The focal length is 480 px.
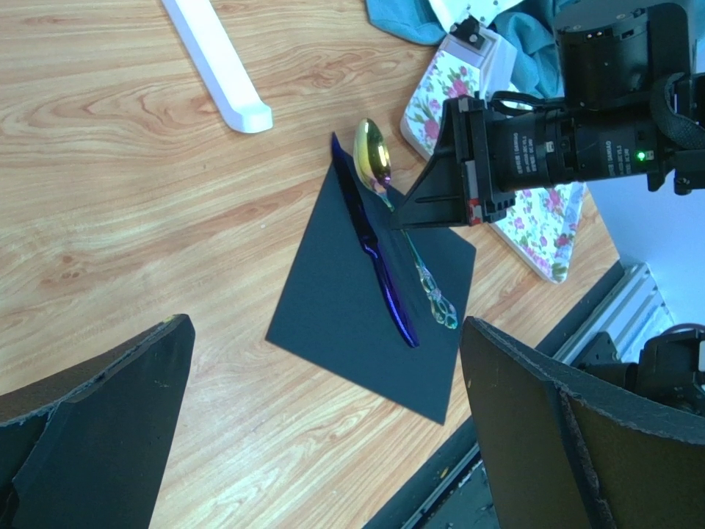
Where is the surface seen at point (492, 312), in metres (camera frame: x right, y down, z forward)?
(0.153, 0.053, 0.532)

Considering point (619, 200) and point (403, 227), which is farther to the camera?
point (619, 200)

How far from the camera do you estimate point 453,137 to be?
0.373 meters

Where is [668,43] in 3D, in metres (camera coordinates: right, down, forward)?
(0.174, -0.122, 0.271)

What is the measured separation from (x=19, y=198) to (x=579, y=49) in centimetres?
35.1

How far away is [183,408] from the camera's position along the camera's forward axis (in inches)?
12.47

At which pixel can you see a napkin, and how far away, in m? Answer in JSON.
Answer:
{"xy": [420, 367], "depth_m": 0.451}

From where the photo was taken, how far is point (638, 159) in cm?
31.5

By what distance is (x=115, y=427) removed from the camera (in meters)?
0.094

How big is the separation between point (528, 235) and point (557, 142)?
281mm

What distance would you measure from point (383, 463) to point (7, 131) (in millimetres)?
371

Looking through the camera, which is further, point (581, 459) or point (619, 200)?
point (619, 200)

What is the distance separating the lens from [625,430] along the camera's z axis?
70 mm

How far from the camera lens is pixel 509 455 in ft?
0.361

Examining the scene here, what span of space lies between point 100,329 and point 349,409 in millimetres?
203

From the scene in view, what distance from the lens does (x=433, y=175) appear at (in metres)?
0.399

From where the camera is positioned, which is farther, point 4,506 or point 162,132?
point 162,132

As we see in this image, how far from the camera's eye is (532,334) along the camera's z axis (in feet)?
1.861
